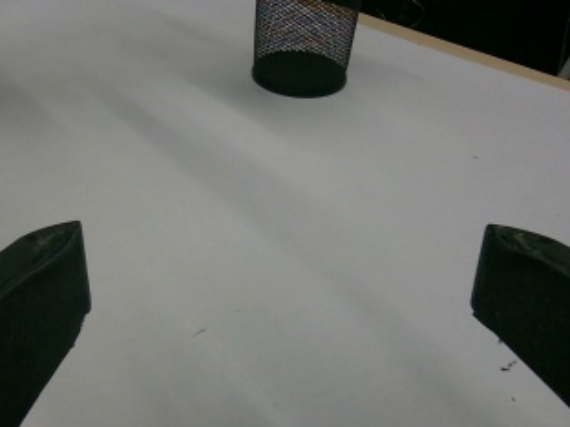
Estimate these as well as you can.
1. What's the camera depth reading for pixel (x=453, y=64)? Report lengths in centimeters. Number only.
40.0
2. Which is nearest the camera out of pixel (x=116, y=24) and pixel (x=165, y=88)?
pixel (x=165, y=88)
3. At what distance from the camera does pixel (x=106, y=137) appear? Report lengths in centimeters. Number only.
26.2
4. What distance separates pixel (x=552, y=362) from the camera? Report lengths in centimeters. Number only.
7.6
